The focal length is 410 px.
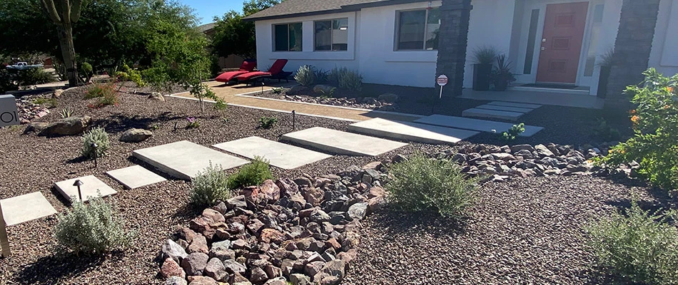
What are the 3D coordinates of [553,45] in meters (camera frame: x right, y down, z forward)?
(6.25, -2.84, 11.85)

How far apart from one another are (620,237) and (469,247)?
0.93m

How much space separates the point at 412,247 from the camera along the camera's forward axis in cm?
303

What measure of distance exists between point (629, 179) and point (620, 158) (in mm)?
393

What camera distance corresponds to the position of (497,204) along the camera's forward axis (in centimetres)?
371

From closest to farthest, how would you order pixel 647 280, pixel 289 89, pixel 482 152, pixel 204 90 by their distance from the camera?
pixel 647 280
pixel 482 152
pixel 204 90
pixel 289 89

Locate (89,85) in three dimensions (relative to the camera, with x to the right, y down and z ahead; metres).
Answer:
(-6.78, -1.56, 11.06)

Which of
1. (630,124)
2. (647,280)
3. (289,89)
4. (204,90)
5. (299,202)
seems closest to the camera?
(647,280)

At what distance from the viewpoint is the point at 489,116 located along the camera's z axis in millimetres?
8109

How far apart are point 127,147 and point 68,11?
281 inches

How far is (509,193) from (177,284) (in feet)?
10.0

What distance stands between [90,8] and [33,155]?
13836 mm

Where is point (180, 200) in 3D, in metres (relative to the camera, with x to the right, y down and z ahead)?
(-1.65, 0.61, 4.23)

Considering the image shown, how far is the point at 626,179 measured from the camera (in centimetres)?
429

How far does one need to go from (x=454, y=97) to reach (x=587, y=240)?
792cm

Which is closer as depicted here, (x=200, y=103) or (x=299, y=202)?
(x=299, y=202)

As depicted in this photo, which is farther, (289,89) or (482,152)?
(289,89)

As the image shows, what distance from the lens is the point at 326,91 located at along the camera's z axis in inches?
488

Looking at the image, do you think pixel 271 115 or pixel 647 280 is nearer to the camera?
pixel 647 280

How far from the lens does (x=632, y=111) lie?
6.09 metres

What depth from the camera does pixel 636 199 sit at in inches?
144

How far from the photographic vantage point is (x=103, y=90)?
9555mm

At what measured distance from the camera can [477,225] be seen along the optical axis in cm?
329
